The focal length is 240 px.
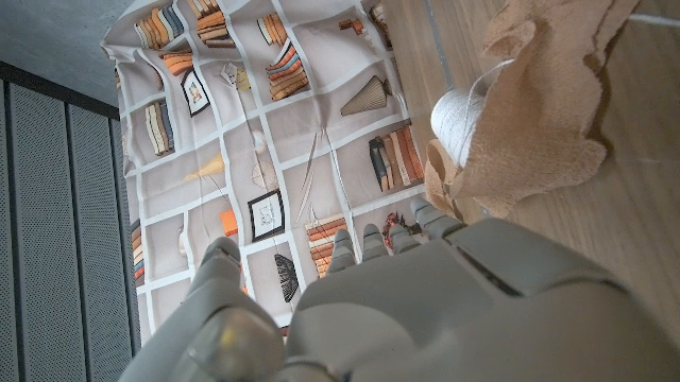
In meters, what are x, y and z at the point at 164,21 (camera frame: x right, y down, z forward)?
(-0.558, -0.526, 0.773)

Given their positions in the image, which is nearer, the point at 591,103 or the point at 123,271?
the point at 591,103

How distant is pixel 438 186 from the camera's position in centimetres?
40.0

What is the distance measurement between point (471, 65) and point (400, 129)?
333mm

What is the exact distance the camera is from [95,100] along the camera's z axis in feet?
4.247

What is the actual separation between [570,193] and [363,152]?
1.461 feet

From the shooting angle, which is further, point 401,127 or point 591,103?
point 401,127

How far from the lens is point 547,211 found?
18.6 centimetres

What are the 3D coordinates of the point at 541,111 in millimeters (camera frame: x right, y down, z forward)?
(129, -49, 148)

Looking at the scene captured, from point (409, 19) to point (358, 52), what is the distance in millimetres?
215

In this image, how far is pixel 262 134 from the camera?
63.3 centimetres

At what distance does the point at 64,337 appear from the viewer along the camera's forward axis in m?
1.020

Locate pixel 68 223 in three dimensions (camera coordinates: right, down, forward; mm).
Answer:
(-1242, 114, 1103)

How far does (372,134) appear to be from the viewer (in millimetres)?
582

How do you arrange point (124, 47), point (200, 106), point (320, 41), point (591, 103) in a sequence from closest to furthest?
point (591, 103) < point (320, 41) < point (200, 106) < point (124, 47)

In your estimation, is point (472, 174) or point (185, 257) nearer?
point (472, 174)

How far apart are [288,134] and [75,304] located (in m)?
1.284

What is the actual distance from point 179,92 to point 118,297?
1.096 metres

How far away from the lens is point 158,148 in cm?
72.7

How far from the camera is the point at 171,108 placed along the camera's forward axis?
734mm

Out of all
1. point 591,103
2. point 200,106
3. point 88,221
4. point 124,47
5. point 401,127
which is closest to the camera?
point 591,103

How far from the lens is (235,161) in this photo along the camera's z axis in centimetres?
64.6

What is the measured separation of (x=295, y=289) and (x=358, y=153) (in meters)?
0.348
